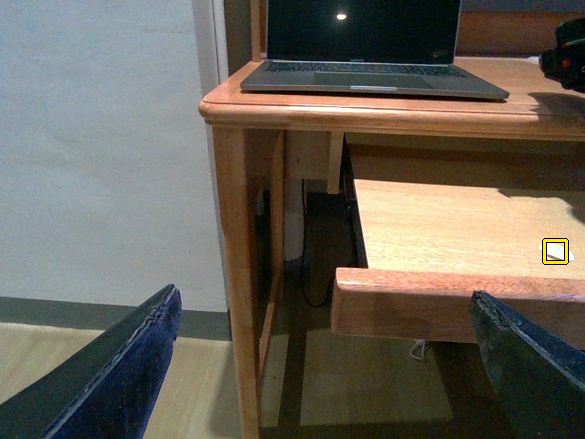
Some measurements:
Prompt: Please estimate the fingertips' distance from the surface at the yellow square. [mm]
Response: 283

